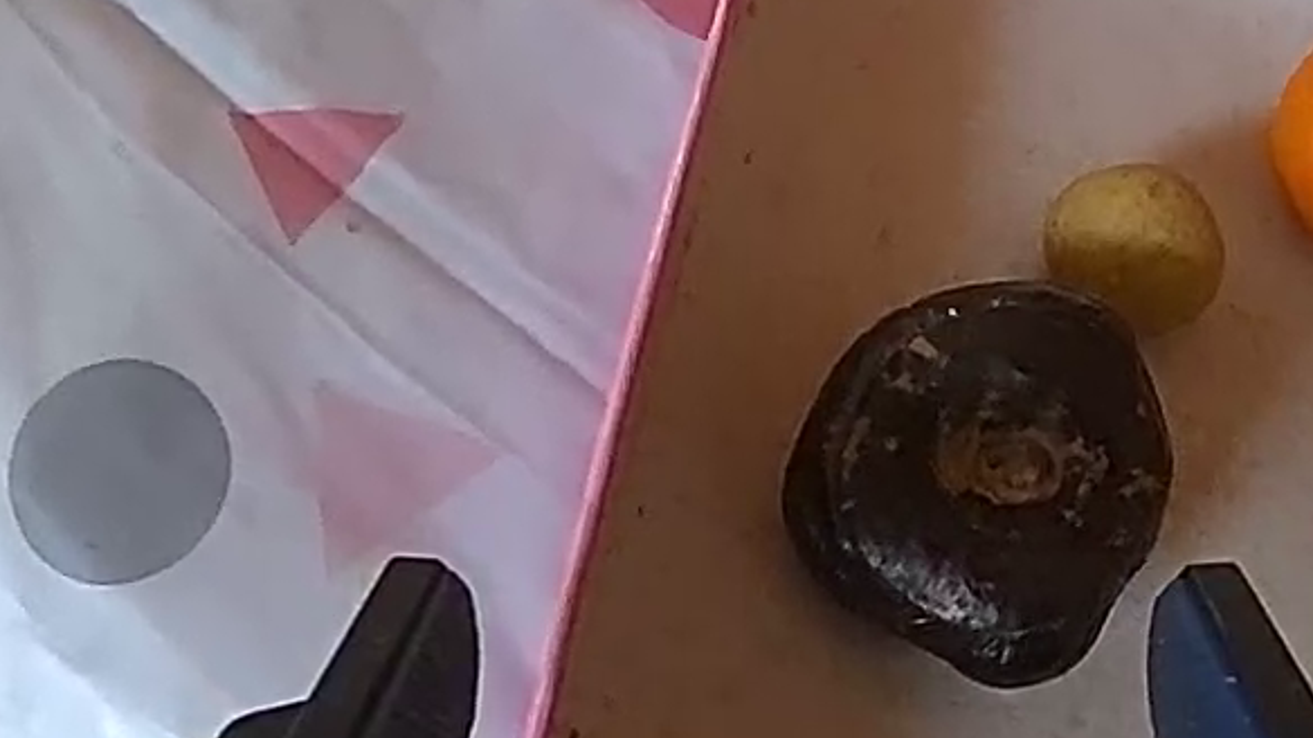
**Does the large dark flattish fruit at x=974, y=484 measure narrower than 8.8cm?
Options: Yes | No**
Yes

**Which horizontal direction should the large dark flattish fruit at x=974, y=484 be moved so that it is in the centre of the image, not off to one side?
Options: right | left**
left

